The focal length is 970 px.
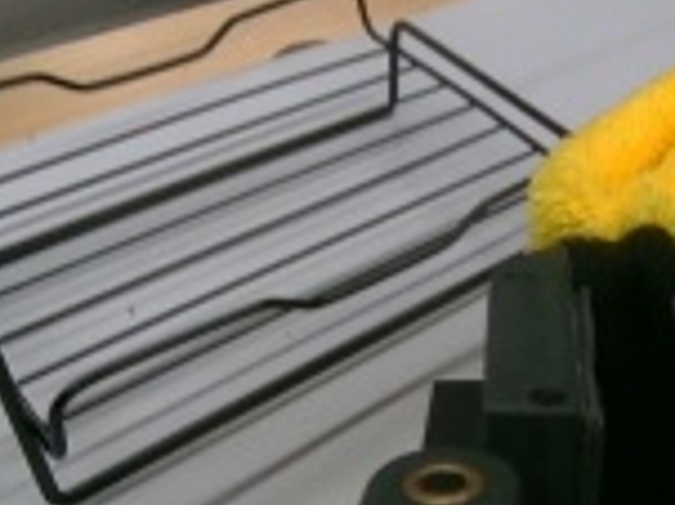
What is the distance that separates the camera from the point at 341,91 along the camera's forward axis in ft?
1.452

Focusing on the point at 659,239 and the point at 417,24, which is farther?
the point at 417,24

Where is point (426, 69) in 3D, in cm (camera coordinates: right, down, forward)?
(4.3, -8.5, 45.6)

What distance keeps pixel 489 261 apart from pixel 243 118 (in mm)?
131

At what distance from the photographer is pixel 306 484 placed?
0.285 metres

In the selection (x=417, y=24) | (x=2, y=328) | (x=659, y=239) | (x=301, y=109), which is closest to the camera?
(x=659, y=239)

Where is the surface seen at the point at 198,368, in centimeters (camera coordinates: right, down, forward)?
(-4.2, 3.7, 32.1)

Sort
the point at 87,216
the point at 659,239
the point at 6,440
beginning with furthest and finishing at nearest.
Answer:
the point at 87,216
the point at 6,440
the point at 659,239

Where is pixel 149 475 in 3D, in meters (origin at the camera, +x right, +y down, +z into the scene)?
(-0.052, 0.064, 0.290)

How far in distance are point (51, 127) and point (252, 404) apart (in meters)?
0.203

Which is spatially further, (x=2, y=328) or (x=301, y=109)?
(x=301, y=109)

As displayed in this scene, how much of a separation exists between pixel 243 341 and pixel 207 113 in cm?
13.6

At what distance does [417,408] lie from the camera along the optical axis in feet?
0.996

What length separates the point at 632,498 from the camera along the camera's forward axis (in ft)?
0.290

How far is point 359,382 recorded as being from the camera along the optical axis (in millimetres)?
314

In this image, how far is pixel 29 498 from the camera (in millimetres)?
286

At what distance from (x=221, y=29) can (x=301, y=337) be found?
0.785ft

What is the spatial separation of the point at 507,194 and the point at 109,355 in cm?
16.0

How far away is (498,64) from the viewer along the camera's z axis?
465mm

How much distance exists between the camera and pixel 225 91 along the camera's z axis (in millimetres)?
442

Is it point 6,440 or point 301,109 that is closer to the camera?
point 6,440

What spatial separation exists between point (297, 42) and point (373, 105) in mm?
96

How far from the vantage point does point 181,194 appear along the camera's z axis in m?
0.388
